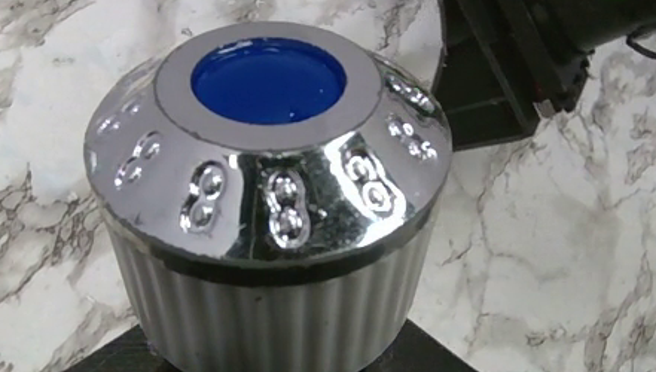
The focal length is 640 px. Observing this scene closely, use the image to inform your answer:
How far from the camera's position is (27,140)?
36.1 centimetres

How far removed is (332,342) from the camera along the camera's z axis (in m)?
0.076

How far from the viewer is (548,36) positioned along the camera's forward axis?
308mm

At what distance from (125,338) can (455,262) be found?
1.070ft

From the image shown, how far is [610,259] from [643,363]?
6.9 cm

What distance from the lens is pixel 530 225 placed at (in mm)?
429

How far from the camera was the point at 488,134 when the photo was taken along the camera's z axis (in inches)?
14.00

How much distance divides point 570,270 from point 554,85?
6.26 inches

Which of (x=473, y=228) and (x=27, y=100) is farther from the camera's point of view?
(x=473, y=228)

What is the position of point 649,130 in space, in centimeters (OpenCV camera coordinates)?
(24.4, -4.2, 49.2)

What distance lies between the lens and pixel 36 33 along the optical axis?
389 millimetres

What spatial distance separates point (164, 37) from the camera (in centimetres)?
41.1

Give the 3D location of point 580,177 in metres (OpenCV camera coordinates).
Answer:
(0.178, -0.006, 0.456)

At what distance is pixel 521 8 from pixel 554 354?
21.5 cm

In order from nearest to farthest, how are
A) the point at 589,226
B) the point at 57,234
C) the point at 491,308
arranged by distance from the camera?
the point at 57,234 → the point at 491,308 → the point at 589,226

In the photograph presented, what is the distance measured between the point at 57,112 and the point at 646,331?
39.4cm

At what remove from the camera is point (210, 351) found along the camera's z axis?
0.076 metres

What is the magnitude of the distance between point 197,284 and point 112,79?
352mm

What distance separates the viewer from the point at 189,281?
0.222 feet

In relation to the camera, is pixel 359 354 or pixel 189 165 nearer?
pixel 189 165

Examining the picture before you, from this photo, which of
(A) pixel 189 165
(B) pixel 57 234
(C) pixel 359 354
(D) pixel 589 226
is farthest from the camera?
(D) pixel 589 226

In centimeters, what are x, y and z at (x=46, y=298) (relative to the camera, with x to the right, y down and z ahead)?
(-14.6, 5.8, 33.1)

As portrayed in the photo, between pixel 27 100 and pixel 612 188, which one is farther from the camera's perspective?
pixel 612 188
